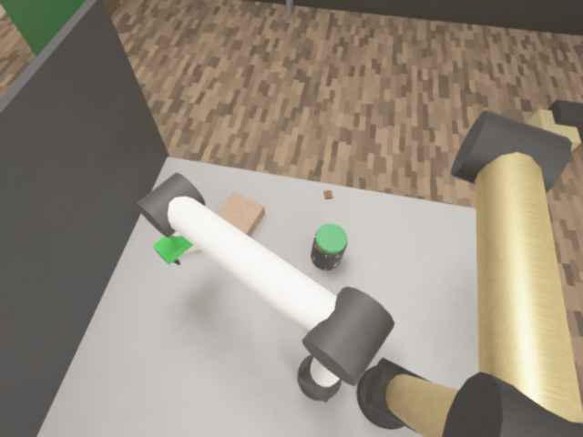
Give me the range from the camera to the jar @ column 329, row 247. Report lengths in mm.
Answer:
870
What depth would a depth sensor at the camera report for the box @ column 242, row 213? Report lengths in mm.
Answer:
1002
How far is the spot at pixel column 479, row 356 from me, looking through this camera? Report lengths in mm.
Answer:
354
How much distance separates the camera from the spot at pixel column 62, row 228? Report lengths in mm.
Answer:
726
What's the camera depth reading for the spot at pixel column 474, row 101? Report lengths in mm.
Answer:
2498
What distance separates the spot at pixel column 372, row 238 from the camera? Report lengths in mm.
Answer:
1035
